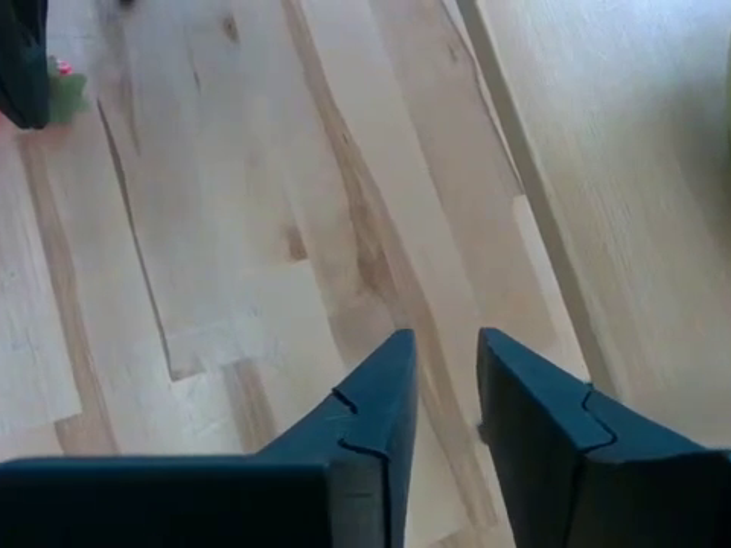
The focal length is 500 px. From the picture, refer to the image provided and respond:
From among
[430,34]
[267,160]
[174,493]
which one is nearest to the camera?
[174,493]

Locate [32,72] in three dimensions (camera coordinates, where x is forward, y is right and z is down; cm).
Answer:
(24.0, -15.2, -9.3)

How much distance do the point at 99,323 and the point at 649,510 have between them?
0.28 metres

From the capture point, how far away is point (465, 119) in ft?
1.05

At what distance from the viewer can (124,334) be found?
0.885 feet

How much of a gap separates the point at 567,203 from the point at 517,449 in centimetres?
9.8

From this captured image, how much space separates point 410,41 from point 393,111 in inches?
2.13

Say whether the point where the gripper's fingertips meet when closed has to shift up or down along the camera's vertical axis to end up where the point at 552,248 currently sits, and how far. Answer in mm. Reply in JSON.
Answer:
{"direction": "up", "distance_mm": 27}

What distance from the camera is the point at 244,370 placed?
0.27 metres

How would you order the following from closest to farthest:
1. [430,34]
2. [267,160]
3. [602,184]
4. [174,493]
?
[174,493] → [602,184] → [267,160] → [430,34]

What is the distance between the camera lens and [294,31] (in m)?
0.32

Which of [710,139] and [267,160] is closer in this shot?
[710,139]

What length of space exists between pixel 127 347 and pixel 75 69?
0.16 m

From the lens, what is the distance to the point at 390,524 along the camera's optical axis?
0.212 ft

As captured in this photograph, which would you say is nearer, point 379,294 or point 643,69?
point 643,69

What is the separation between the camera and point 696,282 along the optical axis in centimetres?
15.4

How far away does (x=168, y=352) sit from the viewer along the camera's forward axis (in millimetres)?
271

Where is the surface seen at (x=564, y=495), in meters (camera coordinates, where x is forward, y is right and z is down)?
(0.064, 0.027, 0.030)

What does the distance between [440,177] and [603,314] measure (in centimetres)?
18.0

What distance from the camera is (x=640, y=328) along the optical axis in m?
0.15

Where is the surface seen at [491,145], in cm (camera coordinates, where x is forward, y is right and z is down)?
(31.9, 8.3, -8.5)

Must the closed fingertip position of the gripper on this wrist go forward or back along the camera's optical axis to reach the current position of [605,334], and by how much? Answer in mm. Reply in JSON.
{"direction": "forward", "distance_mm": 39}

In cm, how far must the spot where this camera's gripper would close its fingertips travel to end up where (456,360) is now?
18.6

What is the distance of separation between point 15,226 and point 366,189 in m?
0.19

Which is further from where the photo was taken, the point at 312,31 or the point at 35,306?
the point at 312,31

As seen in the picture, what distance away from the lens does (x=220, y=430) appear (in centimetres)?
26.6

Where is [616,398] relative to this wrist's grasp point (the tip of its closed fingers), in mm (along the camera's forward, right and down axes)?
(37, 57, 19)
